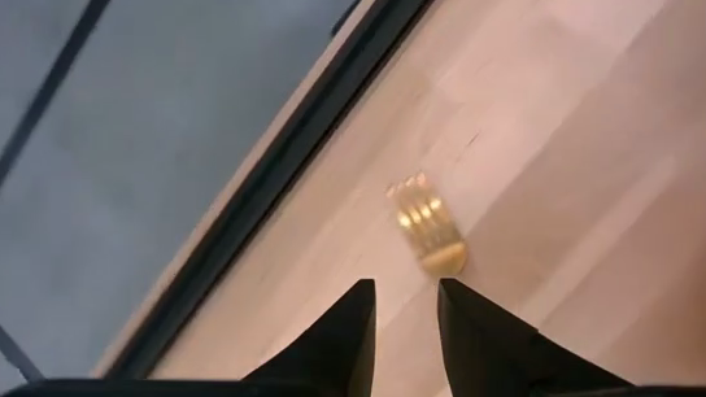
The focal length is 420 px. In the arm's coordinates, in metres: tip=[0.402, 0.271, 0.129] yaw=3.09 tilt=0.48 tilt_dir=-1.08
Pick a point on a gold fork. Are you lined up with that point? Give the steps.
Gold fork: pixel (428, 227)
Where the gripper would land: (445, 269)
Offset right in the image ≈ -0.009 m
Offset up in the image ≈ 0.024 m
Image right, in the arm's axes = (cos(yaw), sin(yaw)) = (cos(3.09), sin(3.09)) = (-0.999, 0.052)
Image up, in the arm's axes = (-sin(yaw), cos(yaw)) = (-0.052, -0.999)
Move = offset right · image right + offset up · image up = -0.009 · (-0.999, 0.052) + 0.024 · (-0.052, -0.999) = (0.008, -0.024) m
Goal = tip + move = (0.402, 0.271) + (0.008, -0.024) = (0.410, 0.247) m
Length of the move = √(0.008² + (-0.024)²) = 0.025 m
Lined up (within 0.02 m)? 0.025 ≥ 0.02, so no
